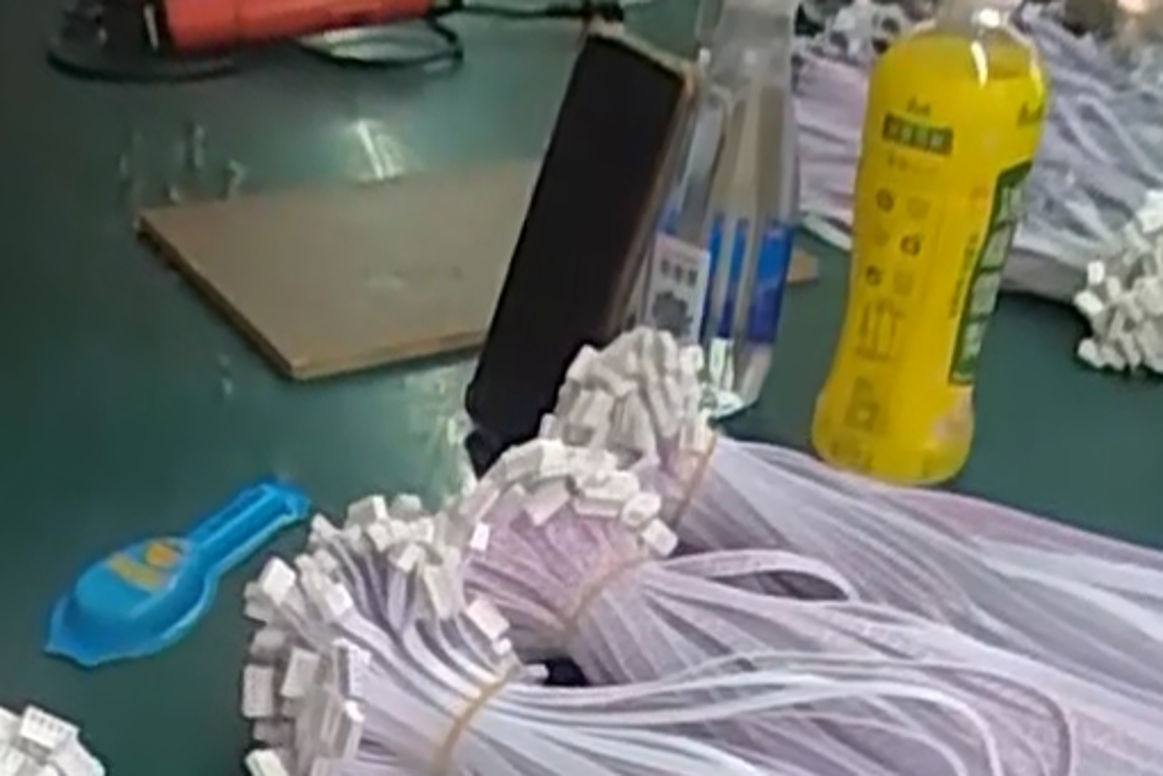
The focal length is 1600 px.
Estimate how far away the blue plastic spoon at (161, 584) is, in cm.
57.6
